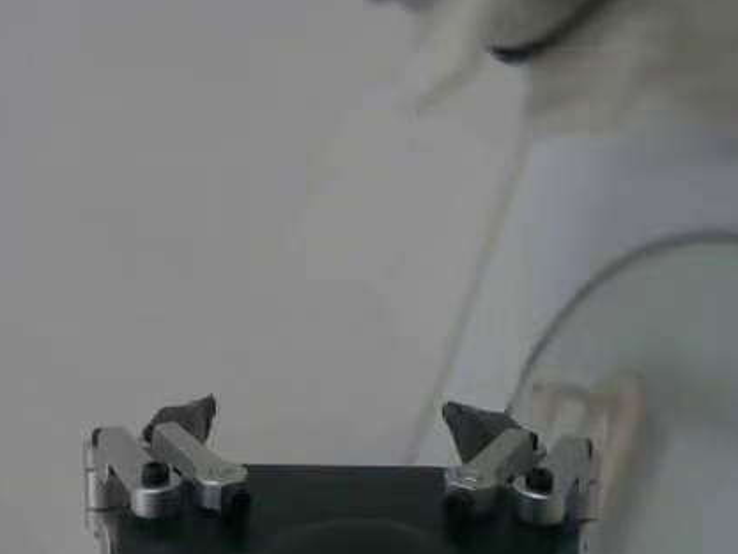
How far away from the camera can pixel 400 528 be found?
14.3 cm

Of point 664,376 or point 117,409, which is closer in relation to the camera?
point 664,376

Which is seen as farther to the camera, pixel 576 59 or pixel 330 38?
pixel 330 38

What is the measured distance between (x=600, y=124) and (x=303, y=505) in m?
0.173

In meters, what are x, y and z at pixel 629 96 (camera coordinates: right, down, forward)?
(0.094, -0.066, 0.221)

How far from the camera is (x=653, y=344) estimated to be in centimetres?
34.5

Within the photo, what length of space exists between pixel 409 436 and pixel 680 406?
332mm

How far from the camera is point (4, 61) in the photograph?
0.488m

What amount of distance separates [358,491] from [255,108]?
44.7cm

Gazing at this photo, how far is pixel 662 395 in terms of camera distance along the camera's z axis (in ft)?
1.074

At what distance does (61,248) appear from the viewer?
523 mm

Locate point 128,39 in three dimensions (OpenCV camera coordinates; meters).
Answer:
(-0.220, -0.216, 0.506)

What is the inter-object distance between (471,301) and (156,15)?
403mm

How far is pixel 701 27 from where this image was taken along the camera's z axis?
0.215 metres

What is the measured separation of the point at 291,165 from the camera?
1.807 feet

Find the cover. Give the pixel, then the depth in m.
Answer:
[731,365], 0.294 m

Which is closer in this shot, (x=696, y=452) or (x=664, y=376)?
(x=696, y=452)

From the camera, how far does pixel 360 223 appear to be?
571mm
